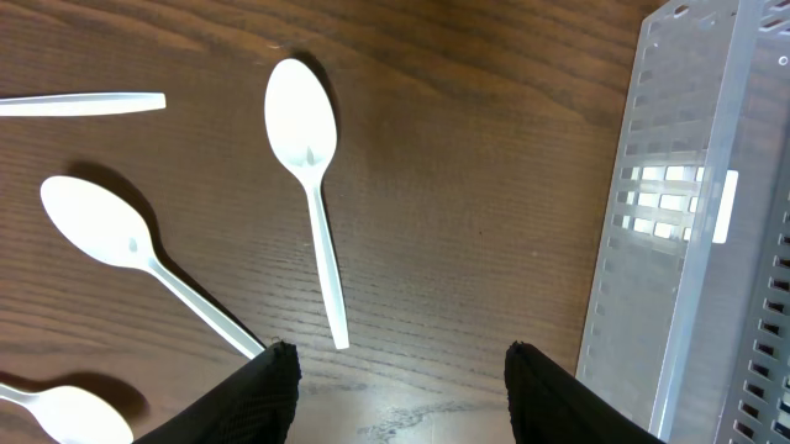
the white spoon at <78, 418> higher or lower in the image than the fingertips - Lower
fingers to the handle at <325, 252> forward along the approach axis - 13.6 cm
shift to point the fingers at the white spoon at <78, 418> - 19.4 cm left; 14.0 cm down
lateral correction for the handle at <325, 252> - Left
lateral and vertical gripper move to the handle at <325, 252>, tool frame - 4.3 cm left; 4.9 cm down
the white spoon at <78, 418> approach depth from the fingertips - 9.2 cm
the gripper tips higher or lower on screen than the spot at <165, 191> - Lower
